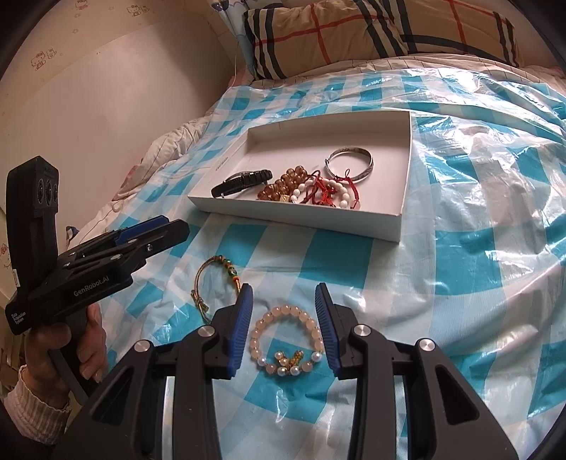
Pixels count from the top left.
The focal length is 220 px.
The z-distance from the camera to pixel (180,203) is 35cm.
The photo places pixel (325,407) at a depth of 11cm.
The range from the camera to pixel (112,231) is 17cm.
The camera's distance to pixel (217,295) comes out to 21cm.
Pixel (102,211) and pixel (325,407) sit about 73cm from each other.
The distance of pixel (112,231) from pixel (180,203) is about 19cm.
